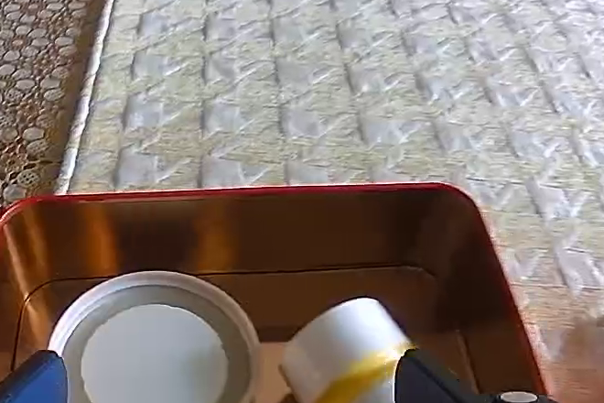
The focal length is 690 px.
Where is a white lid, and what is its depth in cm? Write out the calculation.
Pixel: (349, 338)
Edge pixels: (287, 383), (391, 317)
Size in pixels = √((391 − 287)² + (383 − 317)²) = 123 px
Physical size ≈ 4.1 cm
Depth = focal length × physical size ÷ size in pixels = 690 × 4.1 ÷ 123 = 23.0 cm
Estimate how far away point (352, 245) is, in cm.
27.2
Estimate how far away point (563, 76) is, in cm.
40.9
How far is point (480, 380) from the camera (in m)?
0.23
